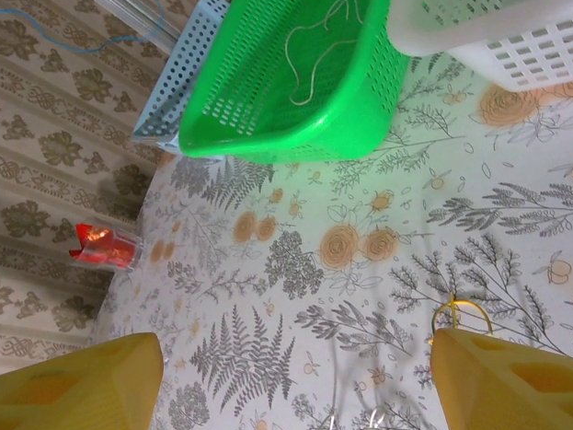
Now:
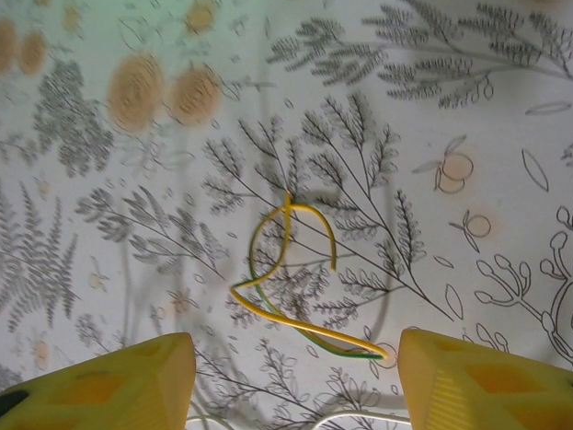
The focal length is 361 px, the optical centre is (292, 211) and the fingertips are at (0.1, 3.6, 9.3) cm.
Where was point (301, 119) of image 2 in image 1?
[453, 251]
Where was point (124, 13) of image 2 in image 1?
[331, 203]
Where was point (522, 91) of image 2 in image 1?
out of view
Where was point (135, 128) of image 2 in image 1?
[340, 265]
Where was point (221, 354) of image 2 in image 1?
[413, 412]
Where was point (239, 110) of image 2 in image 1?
[411, 249]
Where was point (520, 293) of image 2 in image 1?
out of view
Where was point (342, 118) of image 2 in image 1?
[480, 248]
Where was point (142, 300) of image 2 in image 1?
[347, 378]
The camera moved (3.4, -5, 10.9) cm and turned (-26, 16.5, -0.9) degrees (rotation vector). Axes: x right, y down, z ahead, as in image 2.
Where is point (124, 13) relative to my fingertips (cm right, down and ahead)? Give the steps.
Match in image 1: (331, 203)
Lens distortion: small
With the camera's turn undone = (331, 203) rotated by (26, -16.5, 0.9) degrees = (224, 22)
Shift in x = 224 − 124 = 100 px
Pixels from centre = 224 − 292 = -68 px
Depth = (focal length × move right − pixels from centre × move ahead) ÷ shift = (361 × 3.4 − (-68) × 10.9) ÷ 100 = (1227.4 − (-741.2)) ÷ 100 = 1968.6 ÷ 100 = 19.7 cm
Right of the camera ≈ -9.3 cm
Down from the camera ≈ -11.0 cm
From the fingertips = (right, down, depth) − fingertips = (-9.3, -11.0, 19.7) − (0.1, 3.6, 9.3) = (-9.4, -14.6, 10.4) cm
If I closed now, would that point be between the fingertips? no
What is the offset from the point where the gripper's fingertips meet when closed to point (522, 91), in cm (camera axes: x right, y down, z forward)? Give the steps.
Match in image 1: out of view, so can't triangulate
Depth ≈ 10.9 cm
Right of the camera ≈ 7.1 cm
Down from the camera ≈ -3.7 cm
From the fingertips = (right, down, depth) − fingertips = (7.1, -3.7, 10.9) − (0.1, 3.6, 9.3) = (7.0, -7.3, 1.6) cm
If I closed now, would that point be between the fingertips? no
